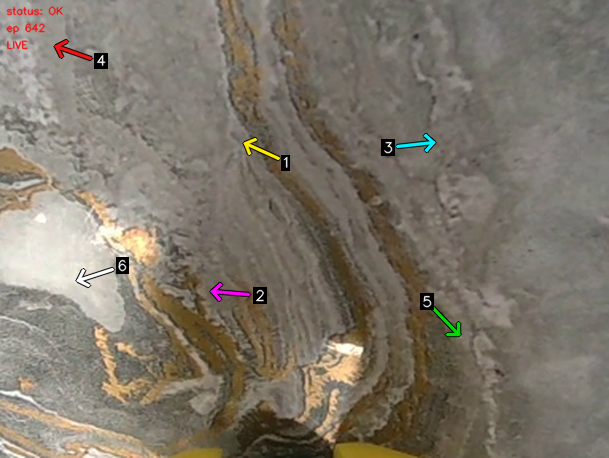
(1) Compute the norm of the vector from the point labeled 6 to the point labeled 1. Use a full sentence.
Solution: The actual distance between the point labeled 6 and the point labeled 1 is close to 3.1cm.
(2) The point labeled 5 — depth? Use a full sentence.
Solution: From where the picture was taken, the point labeled 5 is about 8.1cm away.
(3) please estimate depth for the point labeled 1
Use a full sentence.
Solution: The estimated depth of the point labeled 1 from the camera is 7.3cm.
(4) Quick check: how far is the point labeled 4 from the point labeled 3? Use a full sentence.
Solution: The straight-line distance between the point labeled 4 and the point labeled 3 is 4.4cm.
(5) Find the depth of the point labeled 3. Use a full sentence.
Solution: Along the camera's viewing axis, the point labeled 3 is 7.0cm out.
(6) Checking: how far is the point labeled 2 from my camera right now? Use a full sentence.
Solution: Relative to the camera, the point labeled 2 sits at a depth of 8.2cm.
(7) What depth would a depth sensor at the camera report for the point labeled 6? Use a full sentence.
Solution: The depth at the point labeled 6 is 8.4cm.
